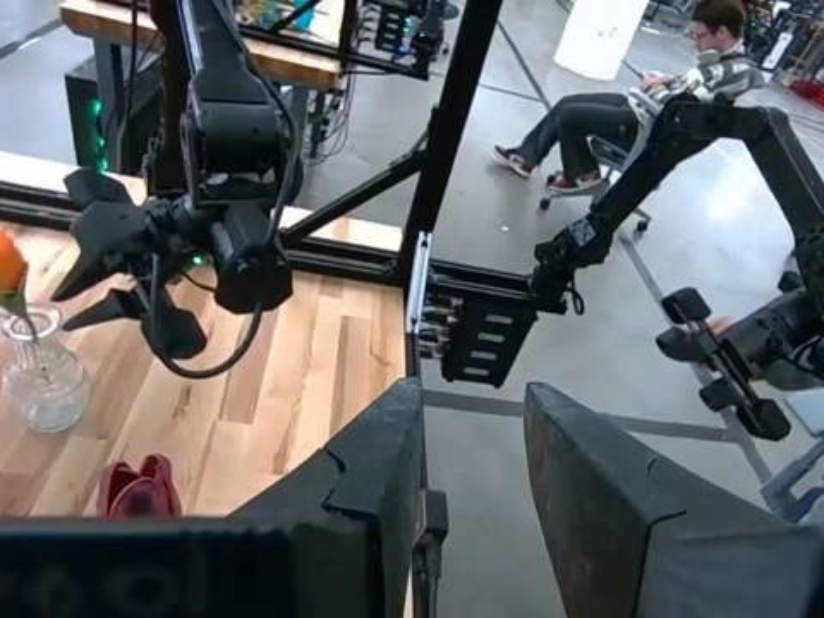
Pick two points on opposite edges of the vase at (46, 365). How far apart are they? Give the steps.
True size ≈ 7.9 cm
Edge pixels: (1, 385), (74, 354)
Size in pixels = sqrt((74 - 1)^2 + (385 - 354)^2) = 79 px
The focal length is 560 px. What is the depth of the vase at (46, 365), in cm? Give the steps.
Depth = focal length * true size / size in pixels = 560 * 7.9 / 79 = 56.0 cm
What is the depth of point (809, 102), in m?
5.208
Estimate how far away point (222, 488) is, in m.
0.571
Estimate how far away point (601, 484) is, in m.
0.069
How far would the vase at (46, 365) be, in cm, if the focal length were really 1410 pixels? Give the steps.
Depth = focal length * true size / size in pixels = 1410 * 7.9 / 79 = 141.0 cm
